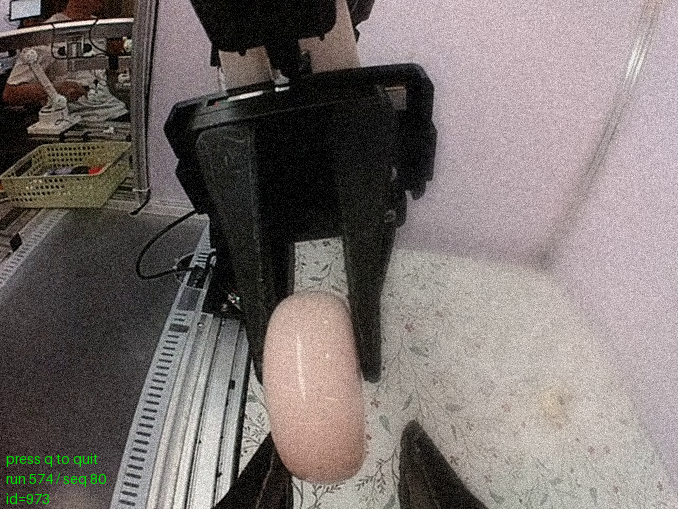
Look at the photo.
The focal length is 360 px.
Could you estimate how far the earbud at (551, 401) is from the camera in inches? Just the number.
18.5
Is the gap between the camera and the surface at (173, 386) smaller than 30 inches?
yes
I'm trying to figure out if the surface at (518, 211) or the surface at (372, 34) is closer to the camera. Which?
surface at (372, 34)
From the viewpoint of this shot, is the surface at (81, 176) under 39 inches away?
yes
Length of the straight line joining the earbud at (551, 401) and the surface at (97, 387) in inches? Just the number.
25.8
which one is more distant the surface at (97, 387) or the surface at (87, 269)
surface at (87, 269)
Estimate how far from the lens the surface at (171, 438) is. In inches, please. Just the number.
13.7
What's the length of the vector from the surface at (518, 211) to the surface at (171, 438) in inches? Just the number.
33.2
